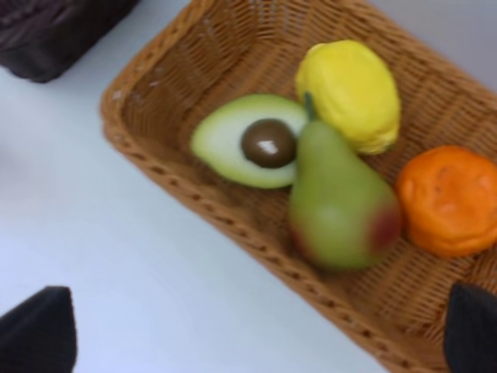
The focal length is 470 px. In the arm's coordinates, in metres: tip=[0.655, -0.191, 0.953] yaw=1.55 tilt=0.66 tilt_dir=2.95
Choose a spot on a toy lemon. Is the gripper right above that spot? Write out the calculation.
Toy lemon: pixel (349, 81)
Going straight down, the gripper lands at: (213, 312)
Error right in the image ≈ 0.081 m
Error up in the image ≈ 0.144 m
Image right, in the arm's axes = (cos(yaw), sin(yaw)) = (cos(1.55), sin(1.55)) = (0.021, 1.000)
Image up, in the arm's axes = (-sin(yaw), cos(yaw)) = (-1.000, 0.021)
Move = error right * image right + error up * image up = 0.081 * (0.021, 1.000) + 0.144 * (-1.000, 0.021) = (-0.142, 0.084) m
Target = tip + move = (0.655, -0.191) + (-0.142, 0.084) = (0.513, -0.107) m
Distance to move = sqrt((-0.142)^2 + 0.084^2) = 0.165 m
Lined up (within 0.02 m)? 0.165 >= 0.02, so no
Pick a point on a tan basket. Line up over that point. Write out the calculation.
Tan basket: pixel (227, 50)
Going straight down, the gripper lands at: (213, 312)
Error right in the image ≈ 0.006 m
Error up in the image ≈ 0.193 m
Image right, in the arm's axes = (cos(yaw), sin(yaw)) = (cos(1.55), sin(1.55)) = (0.021, 1.000)
Image up, in the arm's axes = (-sin(yaw), cos(yaw)) = (-1.000, 0.021)
Move = error right * image right + error up * image up = 0.006 * (0.021, 1.000) + 0.193 * (-1.000, 0.021) = (-0.193, 0.010) m
Target = tip + move = (0.655, -0.191) + (-0.193, 0.010) = (0.462, -0.181) m
Distance to move = sqrt((-0.193)^2 + 0.010^2) = 0.193 m
Lined up to begin with (within 0.02 m)? 0.193 >= 0.02, so no
